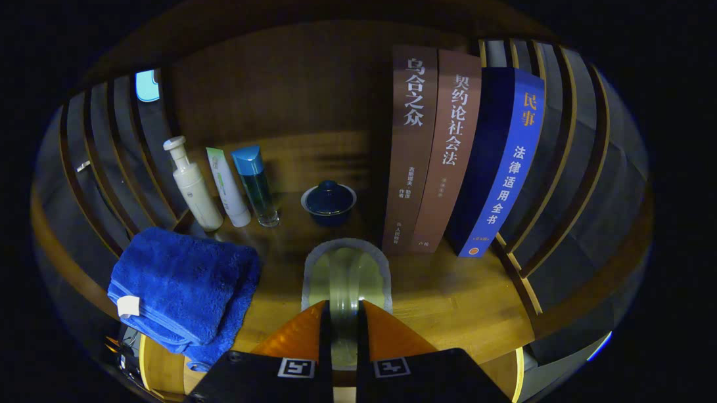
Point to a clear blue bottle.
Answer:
(255, 186)

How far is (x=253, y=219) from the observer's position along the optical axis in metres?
0.329

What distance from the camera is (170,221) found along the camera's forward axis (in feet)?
0.900

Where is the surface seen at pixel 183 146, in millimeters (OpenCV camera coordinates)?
(-240, -97, 217)

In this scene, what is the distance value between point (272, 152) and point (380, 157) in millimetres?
187

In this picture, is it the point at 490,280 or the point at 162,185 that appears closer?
the point at 490,280

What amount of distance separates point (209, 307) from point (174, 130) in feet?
1.159

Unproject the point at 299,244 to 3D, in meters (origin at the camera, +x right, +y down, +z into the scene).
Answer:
(-0.082, 0.068, 0.287)

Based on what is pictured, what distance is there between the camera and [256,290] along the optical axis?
21.5 centimetres

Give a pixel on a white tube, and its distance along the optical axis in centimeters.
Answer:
(227, 188), 26.5 centimeters

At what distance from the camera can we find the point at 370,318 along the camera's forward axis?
0.112 m

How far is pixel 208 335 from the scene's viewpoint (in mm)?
116

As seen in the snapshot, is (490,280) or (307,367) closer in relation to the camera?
(307,367)

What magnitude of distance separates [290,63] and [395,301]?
1.300ft

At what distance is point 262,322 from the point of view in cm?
17.9

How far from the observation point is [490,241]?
9.35 inches

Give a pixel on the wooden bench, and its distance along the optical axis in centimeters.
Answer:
[445, 300], 20.7 centimeters

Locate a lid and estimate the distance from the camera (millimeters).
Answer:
(328,202), 285 millimeters

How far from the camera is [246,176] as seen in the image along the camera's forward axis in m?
0.248

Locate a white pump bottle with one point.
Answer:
(192, 184)

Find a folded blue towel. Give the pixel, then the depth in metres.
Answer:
[183, 287], 0.142 metres

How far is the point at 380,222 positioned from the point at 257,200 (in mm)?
186

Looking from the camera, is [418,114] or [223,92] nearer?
[418,114]
